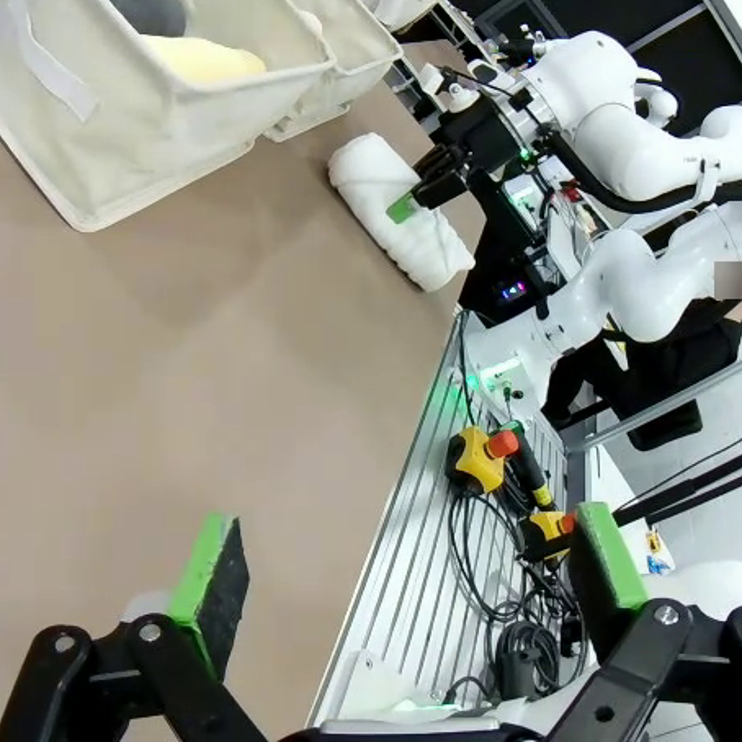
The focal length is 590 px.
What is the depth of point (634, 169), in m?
0.592
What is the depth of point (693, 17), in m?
3.322
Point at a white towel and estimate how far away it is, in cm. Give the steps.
Position in the image: (401, 227)
Opposite edges: (347, 142), (446, 282)
Span in pixels = sqrt((446 - 347)^2 + (282 - 142)^2) = 171 px
Real span ≈ 20.7 cm
Distance = focal length * real span / span in pixels = 590 * 20.7 / 171 = 71.4 cm
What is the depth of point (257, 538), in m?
0.371
